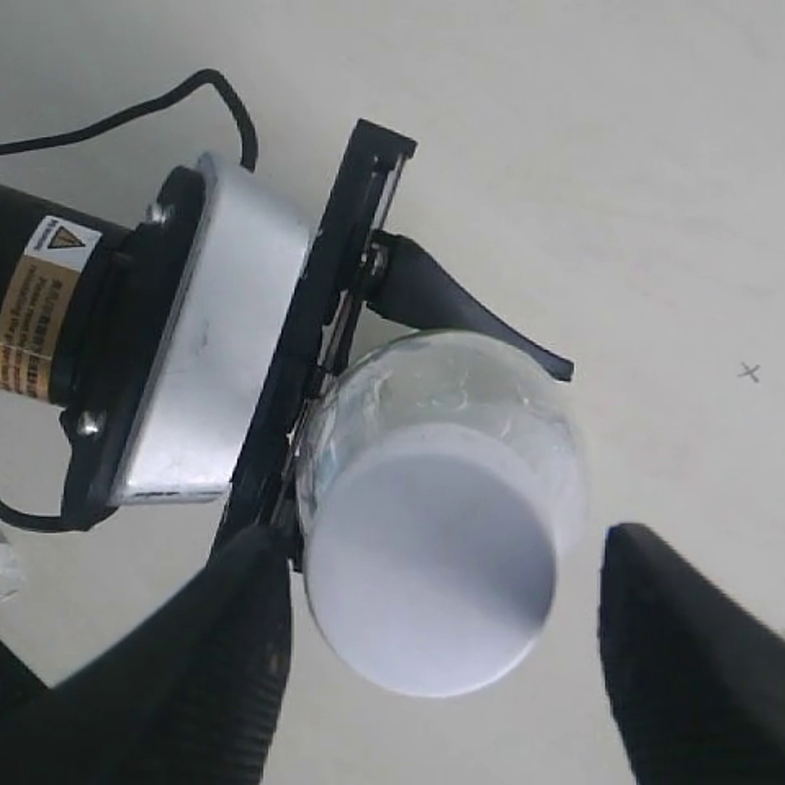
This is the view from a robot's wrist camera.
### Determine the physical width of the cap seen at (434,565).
3.9 cm, roughly.

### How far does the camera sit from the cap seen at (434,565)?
Somewhere near 12.3 cm.

